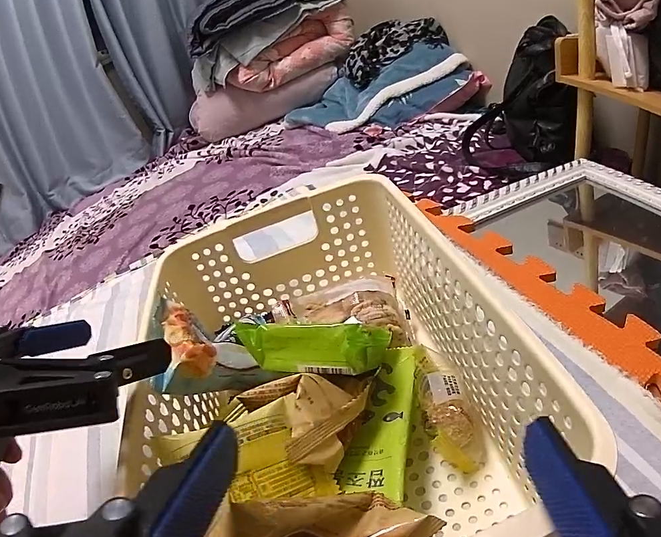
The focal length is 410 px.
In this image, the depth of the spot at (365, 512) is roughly 0.144m.
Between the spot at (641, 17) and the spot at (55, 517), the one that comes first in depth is the spot at (55, 517).
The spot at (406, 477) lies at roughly 0.215m from the camera.
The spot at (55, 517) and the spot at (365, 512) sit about 0.291m from each other.
